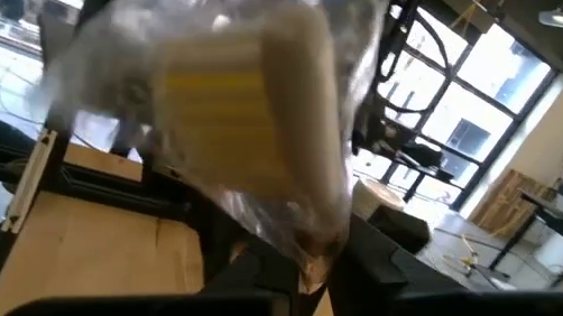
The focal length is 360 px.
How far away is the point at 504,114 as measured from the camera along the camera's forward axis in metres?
4.758

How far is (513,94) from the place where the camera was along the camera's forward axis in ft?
15.212

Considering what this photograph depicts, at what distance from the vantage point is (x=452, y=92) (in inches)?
176.86

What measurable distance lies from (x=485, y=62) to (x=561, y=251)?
229.2cm

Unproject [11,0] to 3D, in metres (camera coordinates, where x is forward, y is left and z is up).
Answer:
(2.879, 2.196, 1.281)

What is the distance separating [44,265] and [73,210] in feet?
0.407

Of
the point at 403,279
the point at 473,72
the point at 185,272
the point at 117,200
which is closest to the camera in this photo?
the point at 403,279

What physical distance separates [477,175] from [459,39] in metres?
1.995

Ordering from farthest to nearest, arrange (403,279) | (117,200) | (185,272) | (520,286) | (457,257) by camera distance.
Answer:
1. (457,257)
2. (520,286)
3. (117,200)
4. (185,272)
5. (403,279)

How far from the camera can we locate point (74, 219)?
21.59 inches

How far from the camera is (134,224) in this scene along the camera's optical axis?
1.983 feet

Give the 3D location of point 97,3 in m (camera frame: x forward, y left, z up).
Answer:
(0.472, 0.245, 0.205)

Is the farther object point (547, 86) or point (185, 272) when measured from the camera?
point (547, 86)

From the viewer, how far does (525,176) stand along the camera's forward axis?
15.525 feet

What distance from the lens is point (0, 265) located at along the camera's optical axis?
1.393 feet

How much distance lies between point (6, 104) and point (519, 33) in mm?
5021

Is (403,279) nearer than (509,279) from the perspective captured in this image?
Yes

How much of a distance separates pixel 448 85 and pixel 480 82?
17.62 inches

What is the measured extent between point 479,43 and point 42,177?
15.802ft

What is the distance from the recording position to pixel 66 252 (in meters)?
0.487

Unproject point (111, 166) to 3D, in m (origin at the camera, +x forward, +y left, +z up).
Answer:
(0.707, 0.334, -0.016)

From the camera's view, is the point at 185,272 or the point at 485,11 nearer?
the point at 185,272

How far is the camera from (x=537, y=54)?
14.258 ft
